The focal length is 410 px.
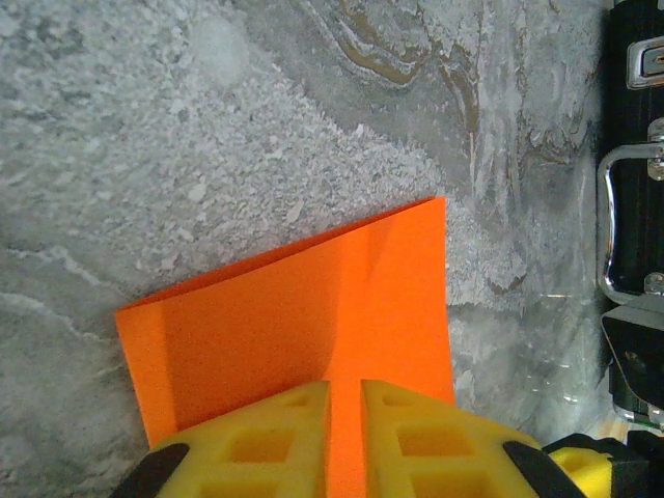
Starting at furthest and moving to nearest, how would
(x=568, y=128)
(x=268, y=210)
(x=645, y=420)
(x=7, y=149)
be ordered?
(x=645, y=420)
(x=568, y=128)
(x=268, y=210)
(x=7, y=149)

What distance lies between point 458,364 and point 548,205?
0.346ft

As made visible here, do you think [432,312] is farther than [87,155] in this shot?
Yes

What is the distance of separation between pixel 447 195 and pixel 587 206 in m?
0.169

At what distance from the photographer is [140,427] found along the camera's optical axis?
0.070 meters

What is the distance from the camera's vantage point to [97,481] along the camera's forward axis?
6.5cm

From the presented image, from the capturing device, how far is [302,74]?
0.090 metres

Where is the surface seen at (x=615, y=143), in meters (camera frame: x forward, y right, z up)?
(0.258, 0.178, 0.068)

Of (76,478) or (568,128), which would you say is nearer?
(76,478)

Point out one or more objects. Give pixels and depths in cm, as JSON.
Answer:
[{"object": "paper", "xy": [311, 301], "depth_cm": 9.4}]

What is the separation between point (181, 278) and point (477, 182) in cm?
11.5

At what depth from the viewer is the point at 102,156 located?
0.063 m

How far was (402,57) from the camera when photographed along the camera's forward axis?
0.374ft

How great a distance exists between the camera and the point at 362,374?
108 mm

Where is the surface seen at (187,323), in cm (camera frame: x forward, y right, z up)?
(7.3, -2.7, -1.3)

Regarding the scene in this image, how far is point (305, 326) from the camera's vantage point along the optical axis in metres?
0.093

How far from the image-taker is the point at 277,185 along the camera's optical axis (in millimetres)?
87

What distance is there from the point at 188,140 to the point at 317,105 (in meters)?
0.033
